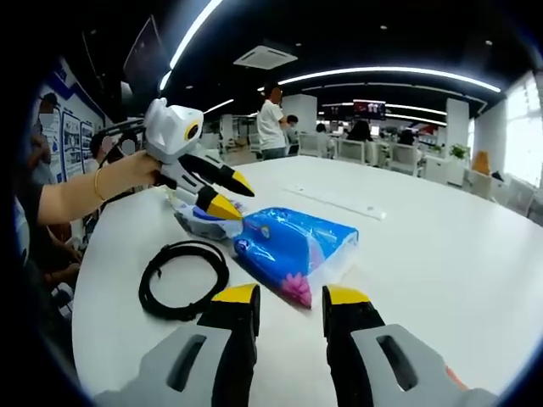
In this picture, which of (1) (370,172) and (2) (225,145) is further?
(2) (225,145)

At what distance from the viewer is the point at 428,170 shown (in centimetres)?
204.1

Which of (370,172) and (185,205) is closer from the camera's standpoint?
(185,205)

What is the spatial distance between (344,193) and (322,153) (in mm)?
2915

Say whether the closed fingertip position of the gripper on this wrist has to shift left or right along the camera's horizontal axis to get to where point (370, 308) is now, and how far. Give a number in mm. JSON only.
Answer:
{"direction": "right", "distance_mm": 30}

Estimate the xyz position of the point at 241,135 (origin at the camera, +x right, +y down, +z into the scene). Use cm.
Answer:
(-144.8, -218.3, 503.1)

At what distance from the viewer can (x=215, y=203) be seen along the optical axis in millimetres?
217

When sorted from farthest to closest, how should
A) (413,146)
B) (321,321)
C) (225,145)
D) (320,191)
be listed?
(225,145) → (413,146) → (320,191) → (321,321)

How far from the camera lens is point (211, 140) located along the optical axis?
2.762 meters

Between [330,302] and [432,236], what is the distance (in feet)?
1.030

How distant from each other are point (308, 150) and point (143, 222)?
3325 mm

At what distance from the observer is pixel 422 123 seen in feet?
11.984

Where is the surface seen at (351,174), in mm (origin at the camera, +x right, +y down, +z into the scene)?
(257, -133, 695)

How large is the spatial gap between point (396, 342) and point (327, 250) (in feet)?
0.410

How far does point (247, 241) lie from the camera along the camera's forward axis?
22.1cm

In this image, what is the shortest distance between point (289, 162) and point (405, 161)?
203.4 centimetres

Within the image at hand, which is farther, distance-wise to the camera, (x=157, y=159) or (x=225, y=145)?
(x=225, y=145)

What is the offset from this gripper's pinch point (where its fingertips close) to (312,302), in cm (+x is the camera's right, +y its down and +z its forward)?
(1.4, 4.6, 4.2)

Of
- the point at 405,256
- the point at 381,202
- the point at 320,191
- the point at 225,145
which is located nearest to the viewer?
the point at 405,256

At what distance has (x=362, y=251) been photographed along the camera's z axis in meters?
0.247

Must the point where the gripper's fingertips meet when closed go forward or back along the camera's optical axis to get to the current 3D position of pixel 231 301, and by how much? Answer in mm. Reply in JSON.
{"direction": "back", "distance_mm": 46}

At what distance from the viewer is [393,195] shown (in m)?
0.470

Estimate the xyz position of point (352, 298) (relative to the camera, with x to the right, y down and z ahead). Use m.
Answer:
(0.035, 0.050, 0.084)

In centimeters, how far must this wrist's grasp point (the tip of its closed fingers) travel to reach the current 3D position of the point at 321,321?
6.3

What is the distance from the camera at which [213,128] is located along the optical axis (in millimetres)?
4766

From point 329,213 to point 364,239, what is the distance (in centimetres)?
11.0

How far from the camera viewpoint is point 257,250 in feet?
0.671
